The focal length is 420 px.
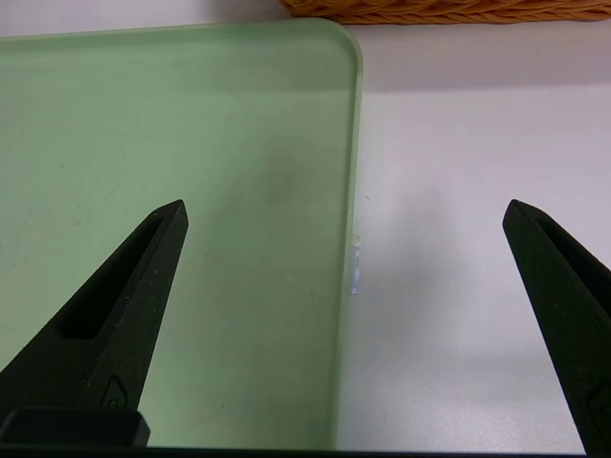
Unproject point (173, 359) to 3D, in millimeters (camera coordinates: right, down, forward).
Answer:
(-70, 70, 220)

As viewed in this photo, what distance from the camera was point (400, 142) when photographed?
0.24 metres

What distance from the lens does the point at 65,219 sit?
0.26 meters

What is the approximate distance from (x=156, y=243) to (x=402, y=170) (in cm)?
16.1

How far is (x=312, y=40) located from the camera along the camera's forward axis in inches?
10.31

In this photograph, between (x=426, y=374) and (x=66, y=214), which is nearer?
(x=426, y=374)

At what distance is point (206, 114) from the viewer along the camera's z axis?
0.861ft

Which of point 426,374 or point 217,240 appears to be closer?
point 426,374

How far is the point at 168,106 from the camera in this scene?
26.9cm

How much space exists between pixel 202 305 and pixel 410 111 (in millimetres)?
162

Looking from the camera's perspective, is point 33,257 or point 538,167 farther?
point 33,257

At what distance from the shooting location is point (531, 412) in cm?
18.6

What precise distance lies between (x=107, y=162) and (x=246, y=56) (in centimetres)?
11.3

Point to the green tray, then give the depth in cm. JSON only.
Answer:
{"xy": [88, 126], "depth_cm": 27.7}

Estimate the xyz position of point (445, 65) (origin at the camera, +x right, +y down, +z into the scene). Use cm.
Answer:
(8.3, -9.7, 24.7)

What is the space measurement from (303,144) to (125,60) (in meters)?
0.14

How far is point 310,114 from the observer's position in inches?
9.82

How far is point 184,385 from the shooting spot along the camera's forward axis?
0.22 metres
